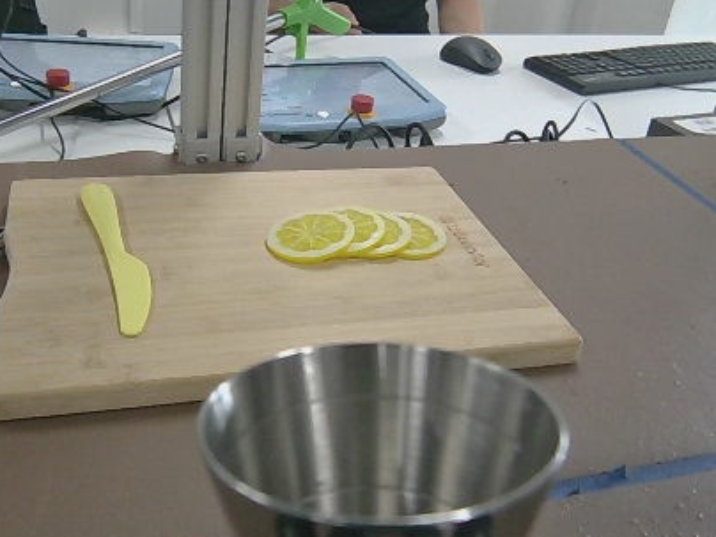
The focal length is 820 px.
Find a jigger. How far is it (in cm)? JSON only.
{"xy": [381, 472], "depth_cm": 15.1}
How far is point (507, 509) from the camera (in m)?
0.106
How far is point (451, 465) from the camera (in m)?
0.147
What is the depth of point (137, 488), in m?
0.380
